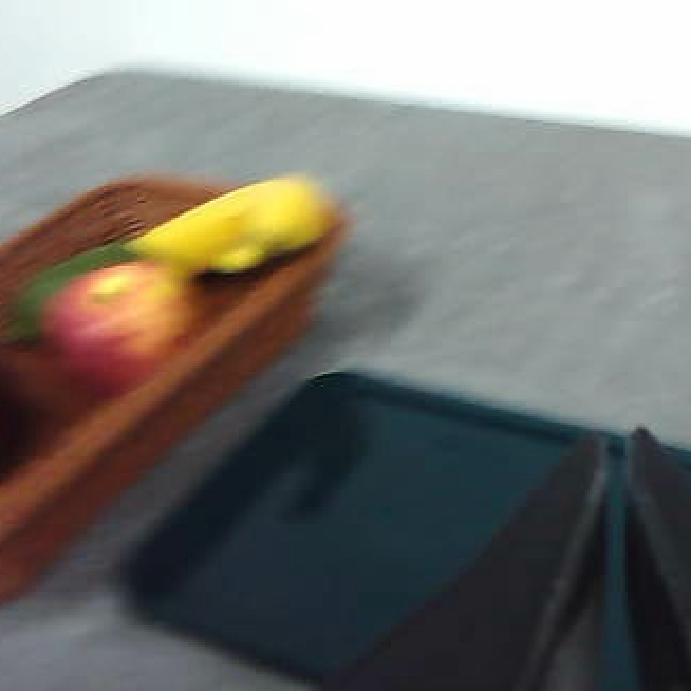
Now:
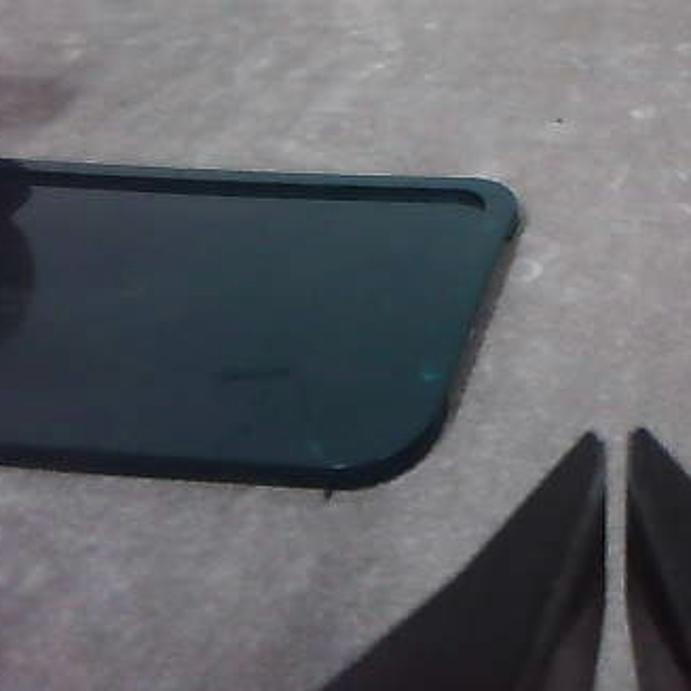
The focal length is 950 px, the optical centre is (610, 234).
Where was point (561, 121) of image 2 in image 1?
out of view
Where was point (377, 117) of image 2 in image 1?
[657, 361]
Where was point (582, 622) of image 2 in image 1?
on the gripper
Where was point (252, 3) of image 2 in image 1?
[555, 204]
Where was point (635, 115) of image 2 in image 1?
out of view
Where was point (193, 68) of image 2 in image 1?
[510, 281]
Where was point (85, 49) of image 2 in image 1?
[426, 246]
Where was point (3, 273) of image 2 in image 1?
[378, 499]
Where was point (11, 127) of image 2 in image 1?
[374, 331]
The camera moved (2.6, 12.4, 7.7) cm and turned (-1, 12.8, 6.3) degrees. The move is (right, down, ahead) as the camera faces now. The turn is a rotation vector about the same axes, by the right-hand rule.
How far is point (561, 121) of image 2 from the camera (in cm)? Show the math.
In image 1: out of view, so can't triangulate
Estimated depth ≈ 45.8 cm
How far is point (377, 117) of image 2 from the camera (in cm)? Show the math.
In image 1: (657, 361)
Lens distortion: small
Corrected for the turn = (657, 361) rotated by (1, -12.8, -6.3) degrees = (457, 351)
Shift in y = 351 - 117 = 234 px
Pixels from centre = 351 - 234 = 117 px
Depth = (focal length × move down - pixels from centre × move ahead) / shift = (950 × 12.4 - 117 × 7.7) / 234 = (11780 - 900.9) / 234 = 10879.1 / 234 = 46.5 cm
